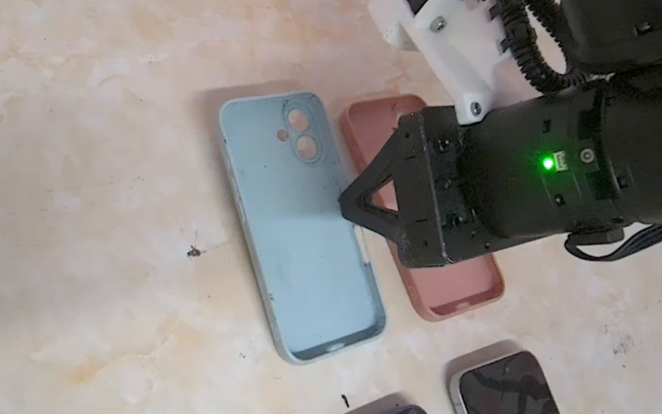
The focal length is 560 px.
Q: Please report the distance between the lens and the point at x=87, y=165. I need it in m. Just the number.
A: 0.292
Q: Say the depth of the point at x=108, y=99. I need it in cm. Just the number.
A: 31.4
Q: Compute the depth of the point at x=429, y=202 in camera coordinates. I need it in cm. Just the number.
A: 26.1
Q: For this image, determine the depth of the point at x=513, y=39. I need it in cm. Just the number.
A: 27.0
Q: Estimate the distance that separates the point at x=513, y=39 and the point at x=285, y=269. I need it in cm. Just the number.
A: 16.0
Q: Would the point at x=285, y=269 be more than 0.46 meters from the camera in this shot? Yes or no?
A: No.
